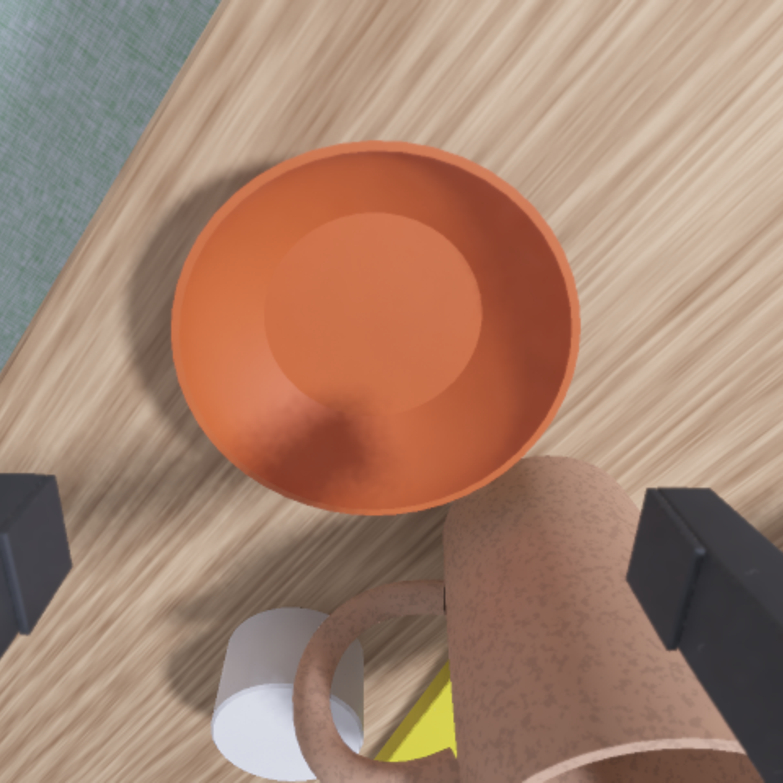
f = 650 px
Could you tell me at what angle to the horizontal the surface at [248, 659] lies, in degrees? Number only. 90
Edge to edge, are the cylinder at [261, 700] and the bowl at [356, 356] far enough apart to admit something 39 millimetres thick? Yes
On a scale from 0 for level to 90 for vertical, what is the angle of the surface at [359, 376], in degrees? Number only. 0
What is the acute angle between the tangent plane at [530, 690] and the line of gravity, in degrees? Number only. 2
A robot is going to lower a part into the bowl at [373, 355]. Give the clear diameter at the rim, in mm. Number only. 91
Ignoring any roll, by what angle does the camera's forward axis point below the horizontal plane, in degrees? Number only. 62
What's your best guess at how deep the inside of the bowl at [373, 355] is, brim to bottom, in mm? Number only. 20
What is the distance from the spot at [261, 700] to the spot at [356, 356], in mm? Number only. 113
